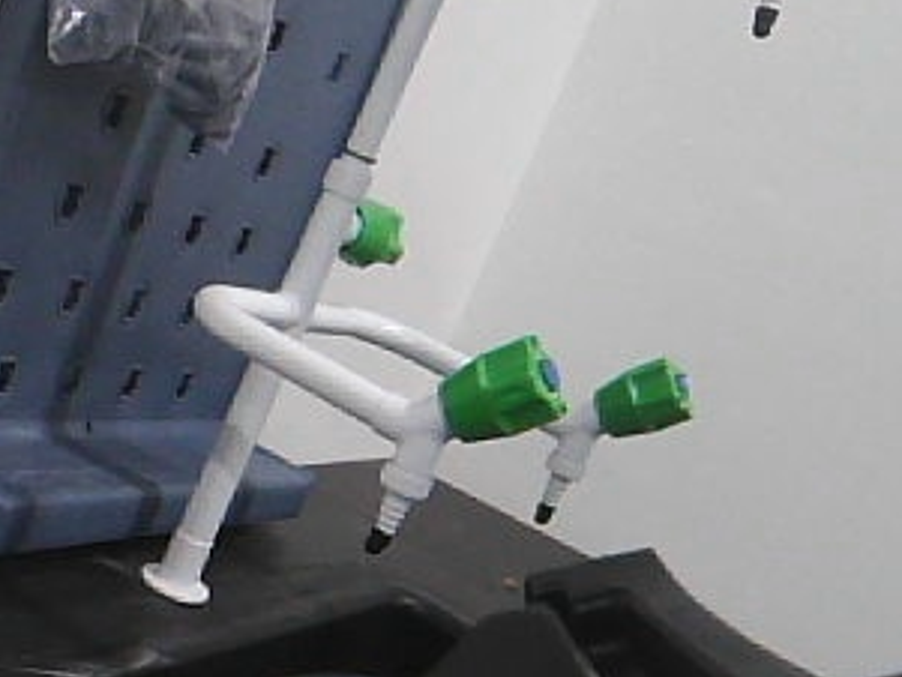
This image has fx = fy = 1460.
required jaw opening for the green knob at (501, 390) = 2 inches.
